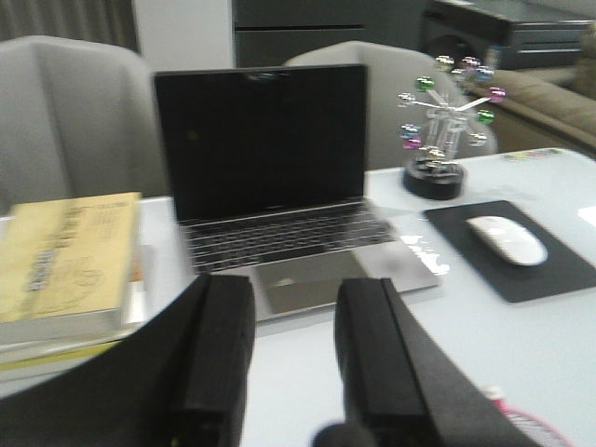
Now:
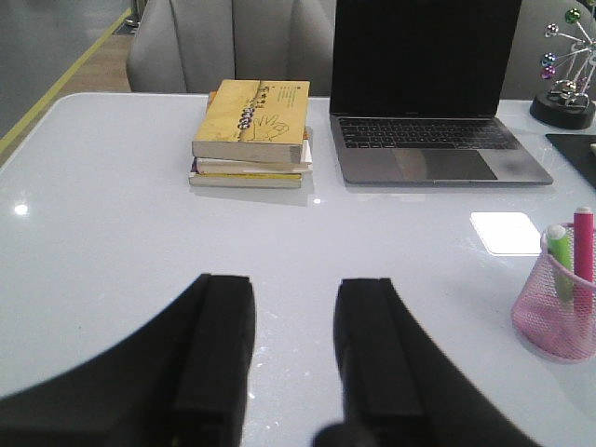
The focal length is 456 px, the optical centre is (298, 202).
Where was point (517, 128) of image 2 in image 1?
[391, 207]
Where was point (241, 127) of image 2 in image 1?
[32, 288]
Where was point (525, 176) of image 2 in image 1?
[409, 278]
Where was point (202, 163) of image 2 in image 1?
out of view
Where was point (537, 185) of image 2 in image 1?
[424, 290]
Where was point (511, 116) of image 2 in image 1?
[383, 193]
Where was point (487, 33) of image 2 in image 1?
[342, 113]
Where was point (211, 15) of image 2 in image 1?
[20, 104]
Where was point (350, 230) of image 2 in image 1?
hidden
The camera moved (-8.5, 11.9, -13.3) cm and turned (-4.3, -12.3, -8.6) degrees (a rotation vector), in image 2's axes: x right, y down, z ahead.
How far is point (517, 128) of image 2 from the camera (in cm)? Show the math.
In image 1: (391, 207)
Lens distortion: small
Without the rotation = (391, 207) rotated by (4.3, 12.3, 8.6) degrees = (500, 194)
Shift in y = 194 − 128 = 66 px
Pixels from centre = 194 − 202 = -8 px
Depth = (focal length × move down − pixels from centre × move ahead) ÷ shift = (456 × 11.9 − (-8) × (-13.3)) ÷ 66 = (5426.4 − 106.4) ÷ 66 = 5320 ÷ 66 = 80.6 cm
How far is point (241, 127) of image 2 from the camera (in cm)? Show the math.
In image 1: (32, 288)
Lens distortion: small
Without the rotation = (32, 288) rotated by (4.3, 12.3, 8.6) degrees = (145, 217)
Shift in x = 145 − 241 = -96 px
Pixels from centre = 145 − 298 = -153 px
Depth = (focal length × move right − pixels from centre × move ahead) ÷ shift = (456 × (-8.5) − (-153) × (-13.3)) ÷ (-96) = (-3876 − 2034.9) ÷ (-96) = -5910.9 ÷ (-96) = 61.6 cm
